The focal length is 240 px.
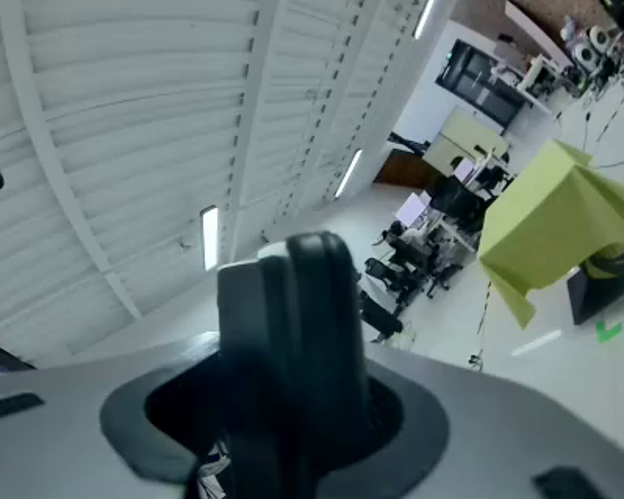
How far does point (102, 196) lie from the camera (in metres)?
1.527

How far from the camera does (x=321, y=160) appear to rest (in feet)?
14.302

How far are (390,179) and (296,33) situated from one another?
6.215 meters

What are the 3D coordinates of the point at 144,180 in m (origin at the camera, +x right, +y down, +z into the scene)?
(-1.538, -0.619, 1.785)

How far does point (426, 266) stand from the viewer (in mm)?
3379

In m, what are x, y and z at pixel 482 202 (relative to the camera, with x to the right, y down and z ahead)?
(2.225, -0.552, 2.753)

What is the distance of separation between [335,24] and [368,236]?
426.6 centimetres

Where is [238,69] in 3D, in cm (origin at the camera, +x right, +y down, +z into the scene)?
(-60.9, -158.4, 165.9)

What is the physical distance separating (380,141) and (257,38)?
4.328 meters

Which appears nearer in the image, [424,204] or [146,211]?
[146,211]

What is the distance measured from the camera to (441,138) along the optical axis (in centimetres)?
586.8

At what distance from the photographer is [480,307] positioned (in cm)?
223.1

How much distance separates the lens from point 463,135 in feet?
17.784

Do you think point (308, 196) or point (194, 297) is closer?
point (194, 297)

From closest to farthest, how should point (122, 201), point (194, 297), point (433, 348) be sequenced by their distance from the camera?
point (122, 201), point (433, 348), point (194, 297)

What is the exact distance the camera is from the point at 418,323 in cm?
337.8

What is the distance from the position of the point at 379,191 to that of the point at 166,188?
599.8 cm

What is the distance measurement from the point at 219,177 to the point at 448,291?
3.441 m

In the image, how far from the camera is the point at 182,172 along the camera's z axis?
2.070 m

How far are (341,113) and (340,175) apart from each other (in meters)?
1.861

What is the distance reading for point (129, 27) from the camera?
0.793 metres

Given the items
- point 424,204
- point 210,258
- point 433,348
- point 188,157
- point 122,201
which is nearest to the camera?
point 122,201

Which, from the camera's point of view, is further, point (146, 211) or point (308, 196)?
point (308, 196)
